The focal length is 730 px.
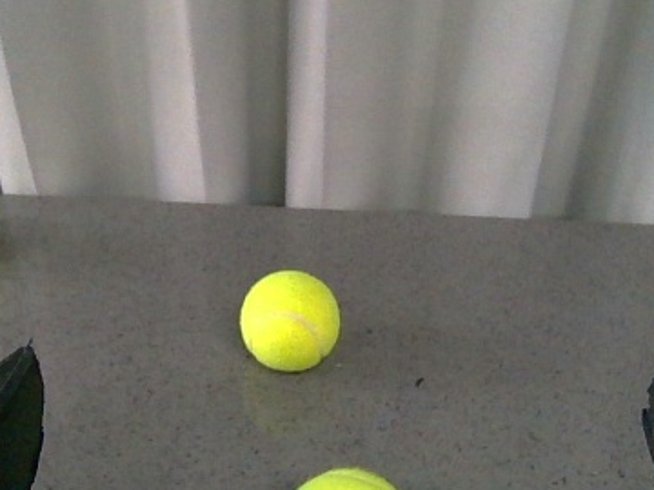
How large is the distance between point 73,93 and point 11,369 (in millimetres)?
621

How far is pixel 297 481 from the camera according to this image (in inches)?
16.74

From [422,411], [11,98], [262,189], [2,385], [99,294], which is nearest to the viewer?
[2,385]

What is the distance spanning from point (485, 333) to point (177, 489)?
0.256m

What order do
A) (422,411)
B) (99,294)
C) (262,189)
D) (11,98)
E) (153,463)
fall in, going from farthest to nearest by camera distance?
(262,189) → (11,98) → (99,294) → (422,411) → (153,463)

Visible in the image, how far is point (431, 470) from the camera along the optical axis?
0.440m

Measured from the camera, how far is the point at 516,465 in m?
0.447

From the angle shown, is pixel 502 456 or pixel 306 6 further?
pixel 306 6

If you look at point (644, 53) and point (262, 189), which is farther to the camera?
point (262, 189)

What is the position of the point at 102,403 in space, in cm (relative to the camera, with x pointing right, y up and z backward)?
(-14.7, -10.4, -46.8)

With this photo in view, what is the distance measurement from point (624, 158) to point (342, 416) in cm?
39.7

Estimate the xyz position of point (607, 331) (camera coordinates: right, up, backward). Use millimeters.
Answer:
(209, -64, -560)

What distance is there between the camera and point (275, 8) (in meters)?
0.618

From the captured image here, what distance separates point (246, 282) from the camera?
0.592 metres

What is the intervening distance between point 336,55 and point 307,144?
3.59 inches

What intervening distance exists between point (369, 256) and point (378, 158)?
0.348ft

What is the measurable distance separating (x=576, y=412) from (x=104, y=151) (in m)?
0.481

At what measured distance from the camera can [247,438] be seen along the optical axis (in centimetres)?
45.1

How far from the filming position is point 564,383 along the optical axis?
0.509 metres

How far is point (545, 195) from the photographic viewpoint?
2.324ft

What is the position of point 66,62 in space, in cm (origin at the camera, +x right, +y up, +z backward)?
(-23.8, 16.7, -63.6)

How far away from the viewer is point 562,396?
49.8 centimetres

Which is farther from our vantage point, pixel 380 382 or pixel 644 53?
pixel 644 53
